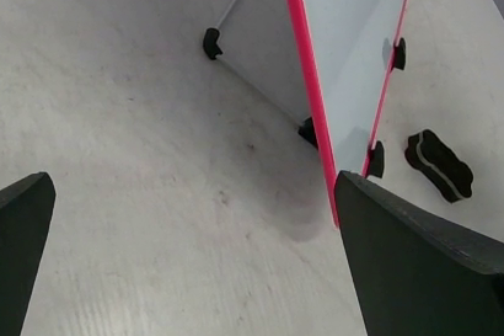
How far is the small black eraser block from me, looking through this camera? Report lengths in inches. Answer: The camera is 17.3 inches from the small black eraser block.
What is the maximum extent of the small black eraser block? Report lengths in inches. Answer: Roughly 3.1 inches at its longest.
